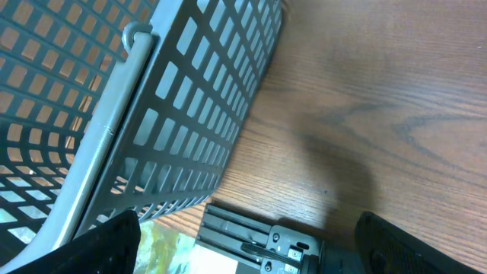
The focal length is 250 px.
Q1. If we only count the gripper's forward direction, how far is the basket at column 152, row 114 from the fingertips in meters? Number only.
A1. 0.070

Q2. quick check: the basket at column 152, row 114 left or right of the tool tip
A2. left

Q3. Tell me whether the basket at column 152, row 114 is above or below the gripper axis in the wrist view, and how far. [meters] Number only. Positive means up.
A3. +0.019

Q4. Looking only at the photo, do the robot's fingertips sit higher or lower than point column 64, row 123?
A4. lower

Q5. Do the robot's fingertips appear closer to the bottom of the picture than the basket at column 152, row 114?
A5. yes

